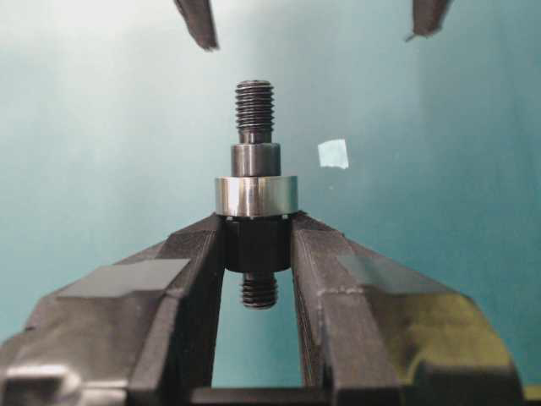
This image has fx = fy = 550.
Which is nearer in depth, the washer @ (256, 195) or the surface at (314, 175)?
Closer: the washer @ (256, 195)
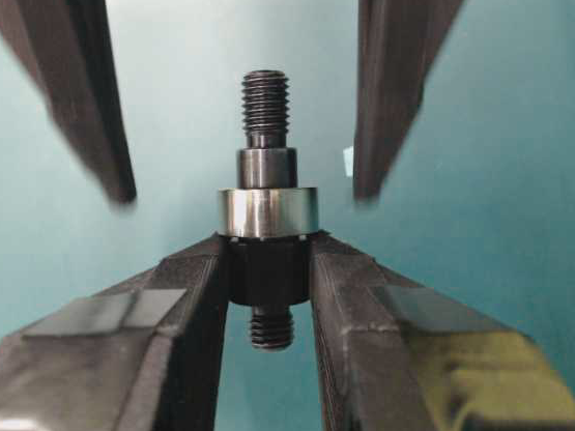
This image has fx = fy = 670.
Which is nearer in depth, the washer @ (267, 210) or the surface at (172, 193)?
Closer: the washer @ (267, 210)
